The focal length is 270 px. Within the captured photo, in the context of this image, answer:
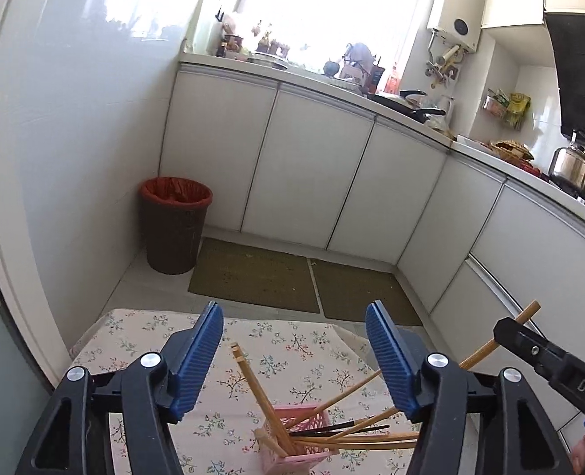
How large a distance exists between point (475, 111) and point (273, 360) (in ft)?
5.372

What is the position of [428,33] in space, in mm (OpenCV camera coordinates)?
(850, -1291, 1210)

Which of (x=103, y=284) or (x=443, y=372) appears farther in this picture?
(x=103, y=284)

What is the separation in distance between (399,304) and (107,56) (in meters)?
1.406

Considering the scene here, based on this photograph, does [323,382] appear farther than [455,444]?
Yes

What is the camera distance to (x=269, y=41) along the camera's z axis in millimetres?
1291

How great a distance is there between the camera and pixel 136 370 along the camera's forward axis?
6.8 cm

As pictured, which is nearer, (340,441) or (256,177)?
(340,441)

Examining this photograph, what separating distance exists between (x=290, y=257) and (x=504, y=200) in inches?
37.73

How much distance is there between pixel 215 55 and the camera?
1.172m

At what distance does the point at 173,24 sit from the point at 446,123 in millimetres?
1552

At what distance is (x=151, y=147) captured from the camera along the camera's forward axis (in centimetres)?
87.3

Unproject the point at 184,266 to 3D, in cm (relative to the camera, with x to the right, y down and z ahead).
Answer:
(-40.8, 10.8, 97.7)

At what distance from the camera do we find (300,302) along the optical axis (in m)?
1.042

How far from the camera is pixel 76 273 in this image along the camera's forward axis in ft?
1.701

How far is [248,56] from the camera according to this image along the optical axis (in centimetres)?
122.1

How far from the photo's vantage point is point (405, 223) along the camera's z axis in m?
1.248

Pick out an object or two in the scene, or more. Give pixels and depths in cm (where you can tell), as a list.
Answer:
- black chopstick [365, 429]
- flowered tablecloth [150, 347]
- pink lattice holder [296, 450]: 27.3 cm
- brown bin [174, 224]: 84.6 cm
